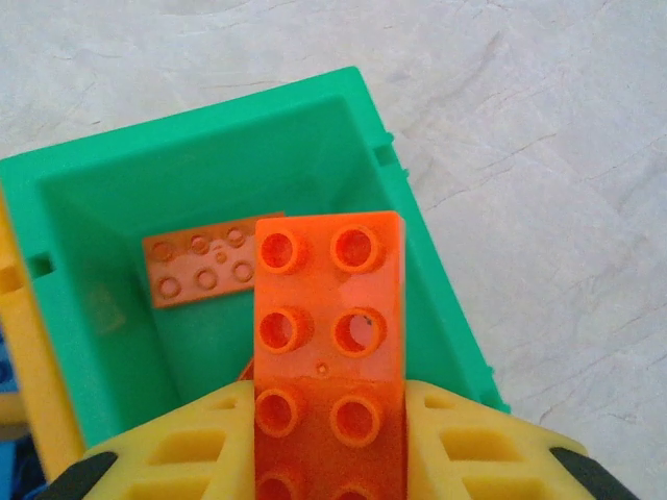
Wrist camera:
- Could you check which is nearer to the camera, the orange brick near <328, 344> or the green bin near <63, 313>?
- the orange brick
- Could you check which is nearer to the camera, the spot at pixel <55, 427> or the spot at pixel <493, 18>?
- the spot at pixel <55, 427>
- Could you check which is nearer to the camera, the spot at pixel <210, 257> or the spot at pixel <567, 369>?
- the spot at pixel <210, 257>
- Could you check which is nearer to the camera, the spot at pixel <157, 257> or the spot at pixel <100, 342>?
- the spot at pixel <100, 342>
